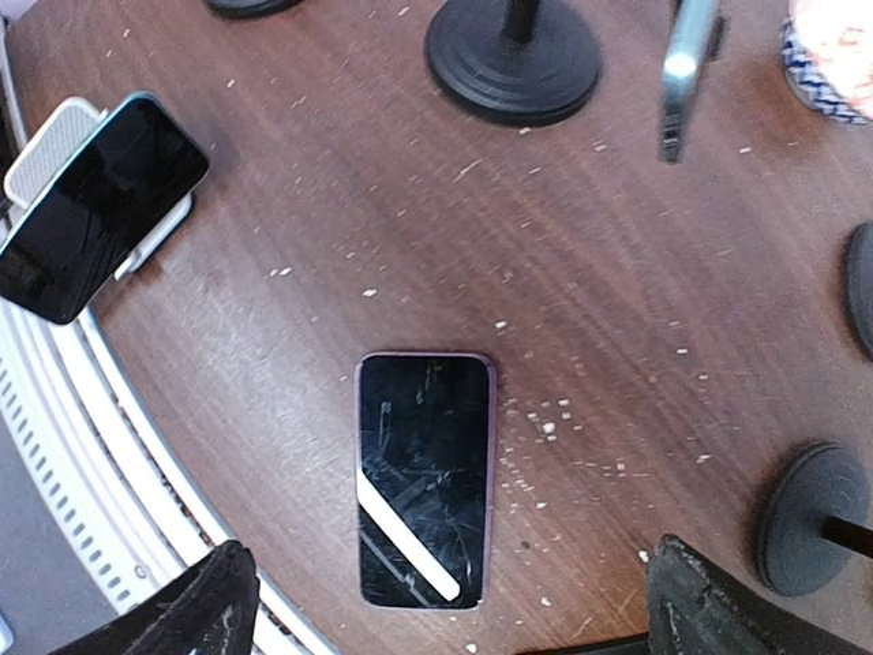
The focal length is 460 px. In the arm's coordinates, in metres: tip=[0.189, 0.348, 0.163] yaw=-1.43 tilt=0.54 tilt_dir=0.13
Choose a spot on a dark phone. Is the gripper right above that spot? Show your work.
Dark phone: at (426, 403)
Where the gripper would land: (448, 464)
Gap right in the picture ≈ -0.011 m
Gap up in the picture ≈ 0.033 m
Picture right, in the arm's axes = (cos(yaw), sin(yaw)) = (cos(-1.43), sin(-1.43)) = (0.140, -0.990)
Picture up, in the arm's axes = (-sin(yaw), cos(yaw)) = (0.990, 0.140)
Move = gap right × picture right + gap up × picture up = -0.011 × (0.140, -0.990) + 0.033 × (0.990, 0.140) = (0.031, 0.016) m
New position = tip + move = (0.189, 0.348) + (0.031, 0.016) = (0.220, 0.364) m
Length of the move = √(0.031² + 0.016²) = 0.035 m
Lined up (within 0.02 m)? 0.035 ≥ 0.02, so no
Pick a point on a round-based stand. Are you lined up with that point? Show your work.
Round-based stand: at (523, 67)
Where the gripper would land: (448, 464)
Gap right in the picture ≈ 0.048 m
Gap up in the picture ≈ 0.223 m
Picture right, in the arm's axes = (cos(yaw), sin(yaw)) = (cos(-1.43), sin(-1.43)) = (0.140, -0.990)
Picture up, in the arm's axes = (-sin(yaw), cos(yaw)) = (0.990, 0.140)
Move = gap right × picture right + gap up × picture up = 0.048 × (0.140, -0.990) + 0.223 × (0.990, 0.140) = (0.227, -0.016) m
New position = tip + move = (0.189, 0.348) + (0.227, -0.016) = (0.416, 0.332) m
Length of the move = √(0.227² + (-0.016)²) = 0.228 m
Lined up (within 0.02 m)? 0.228 ≥ 0.02, so no
